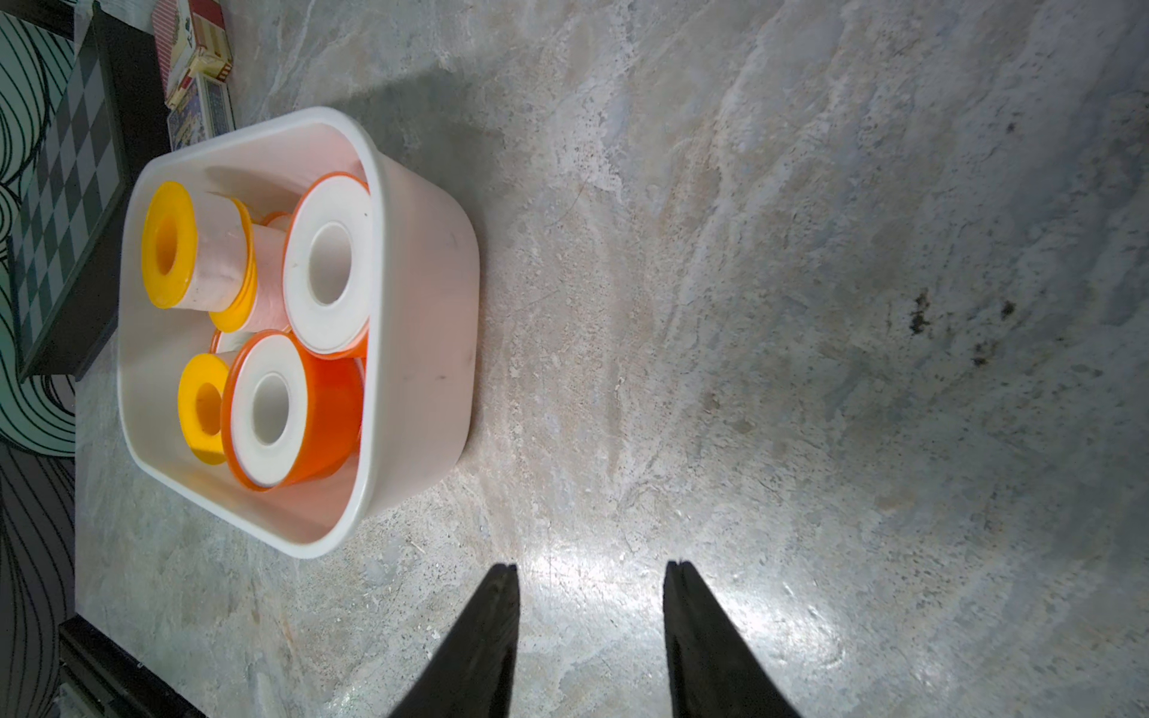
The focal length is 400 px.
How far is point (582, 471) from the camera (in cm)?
17.1
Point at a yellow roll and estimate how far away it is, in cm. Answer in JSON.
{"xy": [209, 367], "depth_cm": 22.5}
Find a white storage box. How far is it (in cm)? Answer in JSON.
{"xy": [261, 166], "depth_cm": 20.2}
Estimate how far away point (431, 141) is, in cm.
21.2
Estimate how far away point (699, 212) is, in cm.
14.9
